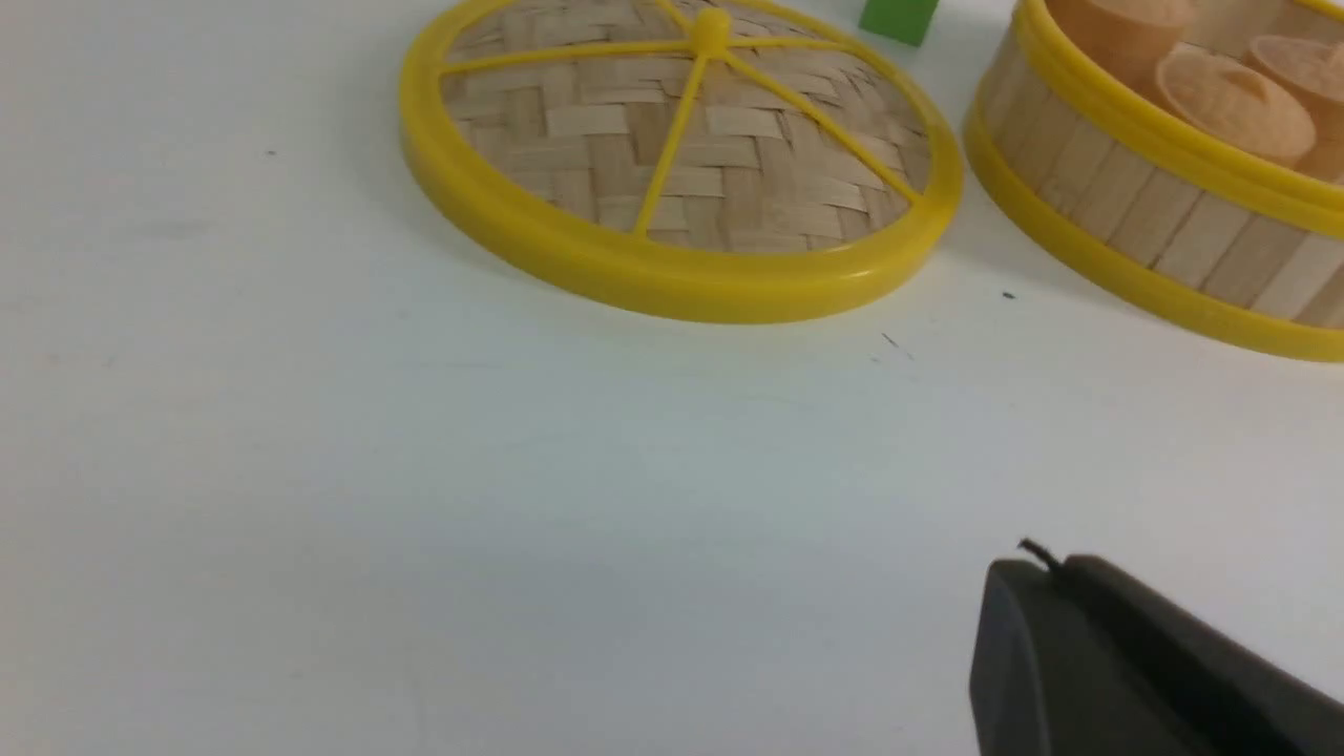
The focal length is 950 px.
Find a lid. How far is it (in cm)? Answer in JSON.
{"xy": [772, 169], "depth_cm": 32.4}
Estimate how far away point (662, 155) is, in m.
0.31
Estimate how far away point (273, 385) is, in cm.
25.4
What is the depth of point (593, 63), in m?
0.34
